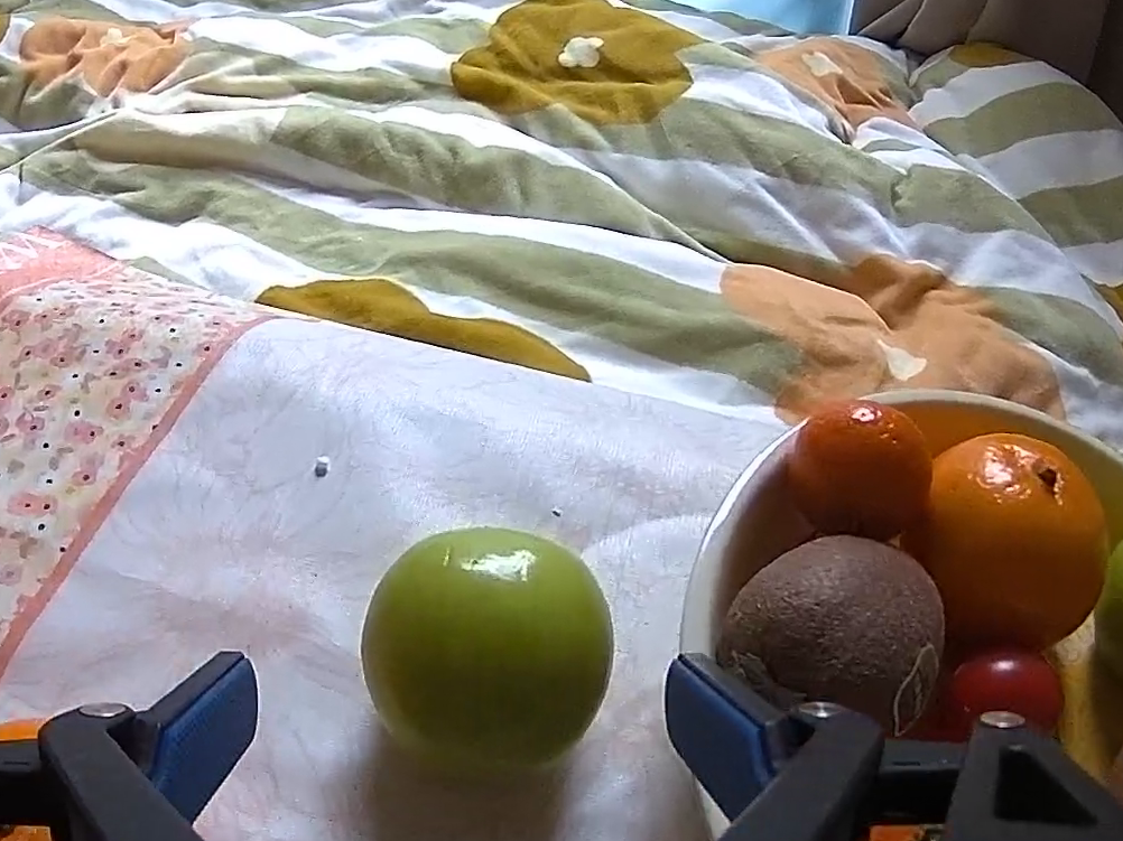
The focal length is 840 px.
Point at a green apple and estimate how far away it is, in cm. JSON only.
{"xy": [485, 646], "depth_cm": 16.5}
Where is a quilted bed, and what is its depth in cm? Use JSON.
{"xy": [444, 150], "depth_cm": 70.9}
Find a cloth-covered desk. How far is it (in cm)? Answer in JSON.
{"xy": [332, 452], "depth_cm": 25.8}
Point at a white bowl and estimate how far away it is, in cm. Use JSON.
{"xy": [707, 564], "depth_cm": 18.6}
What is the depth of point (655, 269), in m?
0.592
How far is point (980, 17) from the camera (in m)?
0.815
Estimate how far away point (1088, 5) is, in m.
0.746
